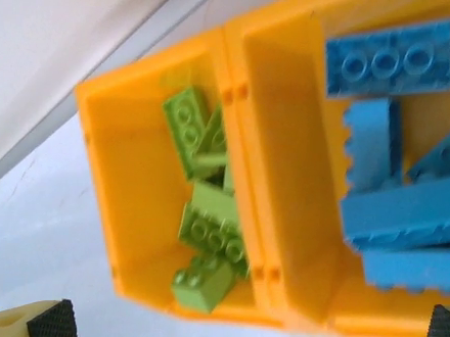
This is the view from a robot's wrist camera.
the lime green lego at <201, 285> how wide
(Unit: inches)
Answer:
1.6 inches.
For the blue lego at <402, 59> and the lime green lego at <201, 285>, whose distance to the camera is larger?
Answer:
The lime green lego.
